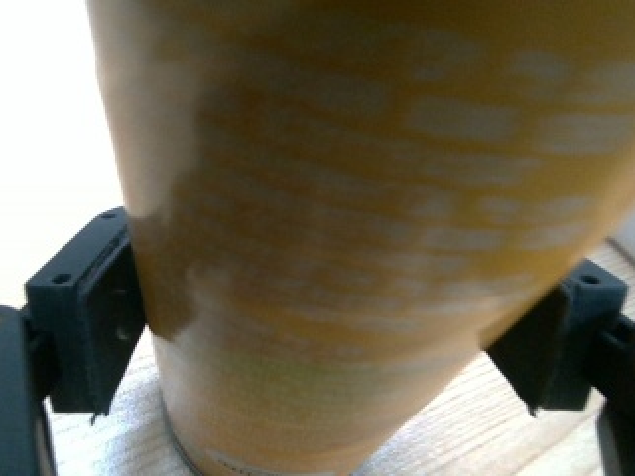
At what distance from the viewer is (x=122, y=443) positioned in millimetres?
115

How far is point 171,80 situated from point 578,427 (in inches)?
6.70

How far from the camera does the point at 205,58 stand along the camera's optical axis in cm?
3.9

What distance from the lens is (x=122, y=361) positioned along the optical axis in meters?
0.082

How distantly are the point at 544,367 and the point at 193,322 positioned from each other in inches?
2.59

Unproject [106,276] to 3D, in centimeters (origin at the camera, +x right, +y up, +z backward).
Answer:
(-3.8, -0.7, -7.4)

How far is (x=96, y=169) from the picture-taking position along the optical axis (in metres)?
0.176

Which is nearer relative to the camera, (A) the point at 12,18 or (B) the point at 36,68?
(B) the point at 36,68

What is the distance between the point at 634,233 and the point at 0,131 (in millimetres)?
291

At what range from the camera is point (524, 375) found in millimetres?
90

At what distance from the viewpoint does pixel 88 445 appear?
0.367 feet

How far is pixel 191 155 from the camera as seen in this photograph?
1.83 inches

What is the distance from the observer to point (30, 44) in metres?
0.224

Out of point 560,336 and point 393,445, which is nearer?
point 560,336

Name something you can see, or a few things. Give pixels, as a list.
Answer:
- can [372,246]

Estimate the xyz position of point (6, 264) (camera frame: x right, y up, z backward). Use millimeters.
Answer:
(-108, -9, -139)

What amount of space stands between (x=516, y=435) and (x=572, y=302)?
3.45 inches

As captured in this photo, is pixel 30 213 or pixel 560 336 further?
pixel 30 213
